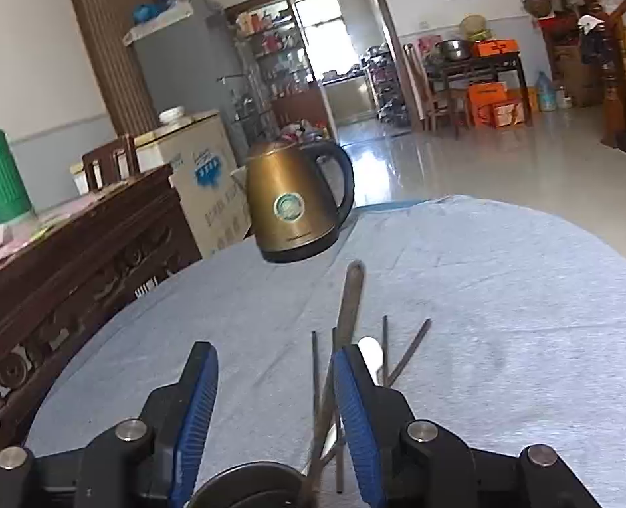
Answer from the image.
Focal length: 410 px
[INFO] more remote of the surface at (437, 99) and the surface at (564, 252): The surface at (437, 99)
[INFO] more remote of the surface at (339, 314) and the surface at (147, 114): The surface at (147, 114)
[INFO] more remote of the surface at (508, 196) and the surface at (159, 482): The surface at (508, 196)
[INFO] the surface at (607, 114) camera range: 2.4 meters
